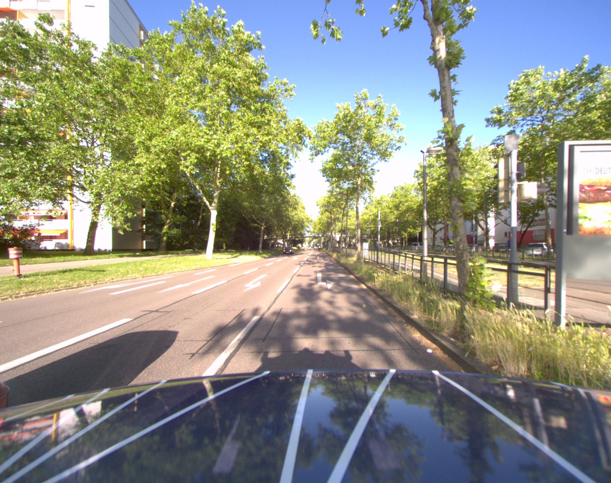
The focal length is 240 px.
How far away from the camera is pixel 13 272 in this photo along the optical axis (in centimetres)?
1211

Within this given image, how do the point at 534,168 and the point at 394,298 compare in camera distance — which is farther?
the point at 534,168

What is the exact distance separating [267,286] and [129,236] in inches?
1536

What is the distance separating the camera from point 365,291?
8.31 meters

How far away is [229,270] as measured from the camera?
58.4 ft

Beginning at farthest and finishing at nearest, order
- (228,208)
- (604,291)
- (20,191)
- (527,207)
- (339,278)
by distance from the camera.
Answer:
(228,208) > (20,191) > (339,278) > (527,207) > (604,291)

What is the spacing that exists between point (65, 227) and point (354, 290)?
43.7m

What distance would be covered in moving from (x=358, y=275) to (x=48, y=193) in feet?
60.3

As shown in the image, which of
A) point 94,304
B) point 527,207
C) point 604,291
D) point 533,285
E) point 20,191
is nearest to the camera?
point 604,291

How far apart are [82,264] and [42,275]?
203 inches

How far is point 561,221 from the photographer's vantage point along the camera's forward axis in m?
3.22

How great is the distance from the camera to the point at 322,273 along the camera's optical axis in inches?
555

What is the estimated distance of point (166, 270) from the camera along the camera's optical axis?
15907 millimetres

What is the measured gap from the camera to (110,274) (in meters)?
13.0

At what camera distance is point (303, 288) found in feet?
31.2

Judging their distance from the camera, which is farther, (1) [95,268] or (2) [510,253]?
(1) [95,268]

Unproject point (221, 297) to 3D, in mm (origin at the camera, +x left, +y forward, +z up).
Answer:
(2904, 8331, -1930)

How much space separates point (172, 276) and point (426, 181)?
14.4m

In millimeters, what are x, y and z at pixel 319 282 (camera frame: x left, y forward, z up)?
(-595, 10880, -1843)

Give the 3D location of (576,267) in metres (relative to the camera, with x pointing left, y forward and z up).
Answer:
(-3.48, 3.05, -0.33)

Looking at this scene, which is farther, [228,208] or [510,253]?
[228,208]

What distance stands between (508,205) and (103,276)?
1624cm

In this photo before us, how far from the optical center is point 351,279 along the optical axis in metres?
11.3
